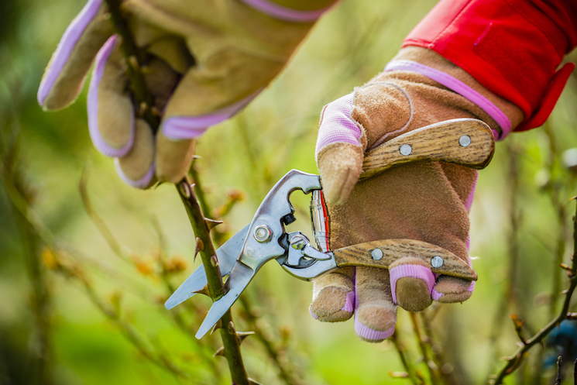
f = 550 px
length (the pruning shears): 18.6 centimeters
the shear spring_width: 1.0 centimeters
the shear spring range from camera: 28.5 centimeters
